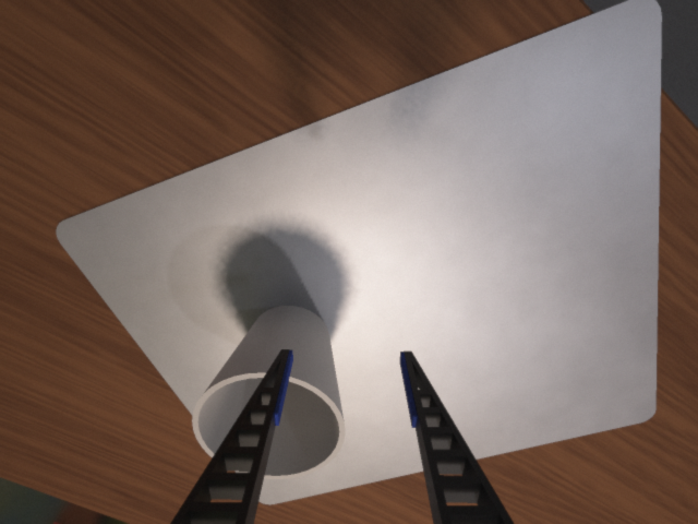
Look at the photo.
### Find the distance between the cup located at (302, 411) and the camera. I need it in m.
about 0.232 m

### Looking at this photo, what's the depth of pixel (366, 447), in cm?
about 30.4 cm

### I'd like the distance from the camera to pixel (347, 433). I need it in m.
about 0.297 m

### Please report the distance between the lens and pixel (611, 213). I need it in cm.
about 21.4 cm

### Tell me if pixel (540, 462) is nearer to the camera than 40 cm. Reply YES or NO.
YES

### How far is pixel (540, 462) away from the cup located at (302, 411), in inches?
about 8.8 in

